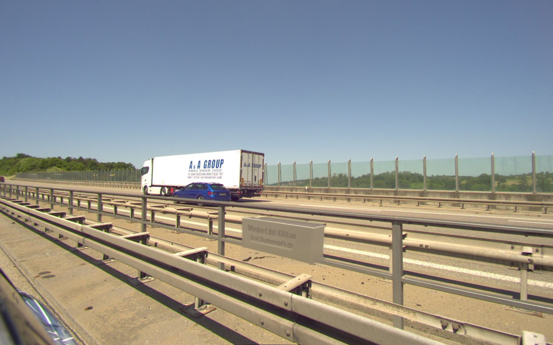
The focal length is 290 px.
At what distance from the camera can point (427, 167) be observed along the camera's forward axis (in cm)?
2095

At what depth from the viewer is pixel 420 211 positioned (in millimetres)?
17716

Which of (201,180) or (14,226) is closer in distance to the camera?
(14,226)

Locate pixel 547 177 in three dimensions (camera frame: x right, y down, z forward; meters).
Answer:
(16.16, 0.33, 16.86)

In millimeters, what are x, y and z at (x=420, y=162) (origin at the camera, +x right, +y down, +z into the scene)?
(11037, -665, 21421)

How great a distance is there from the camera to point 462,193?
63.7ft

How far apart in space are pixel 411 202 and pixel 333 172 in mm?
7179

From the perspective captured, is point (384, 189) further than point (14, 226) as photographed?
Yes

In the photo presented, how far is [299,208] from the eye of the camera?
59.4 feet

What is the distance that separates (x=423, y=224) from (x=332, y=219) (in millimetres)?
3438

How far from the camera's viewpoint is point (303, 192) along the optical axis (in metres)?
28.0

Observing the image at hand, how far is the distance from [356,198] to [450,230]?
13773mm

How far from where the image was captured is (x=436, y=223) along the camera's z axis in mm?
11385

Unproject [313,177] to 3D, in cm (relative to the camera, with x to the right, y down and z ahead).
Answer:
(395, 56, 2744)

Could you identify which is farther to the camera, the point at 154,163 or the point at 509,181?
the point at 154,163

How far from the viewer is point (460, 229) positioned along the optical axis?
31.5ft

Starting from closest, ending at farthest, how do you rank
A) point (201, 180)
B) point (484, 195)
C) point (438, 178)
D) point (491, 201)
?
point (491, 201) < point (484, 195) < point (438, 178) < point (201, 180)

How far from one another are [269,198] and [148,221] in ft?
23.0

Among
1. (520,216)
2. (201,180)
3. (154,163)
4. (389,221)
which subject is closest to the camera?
(389,221)

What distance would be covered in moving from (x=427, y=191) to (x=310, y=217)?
12.6m

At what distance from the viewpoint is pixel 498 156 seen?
60.1ft

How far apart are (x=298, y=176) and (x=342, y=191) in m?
5.25

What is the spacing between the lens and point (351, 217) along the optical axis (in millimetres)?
12931
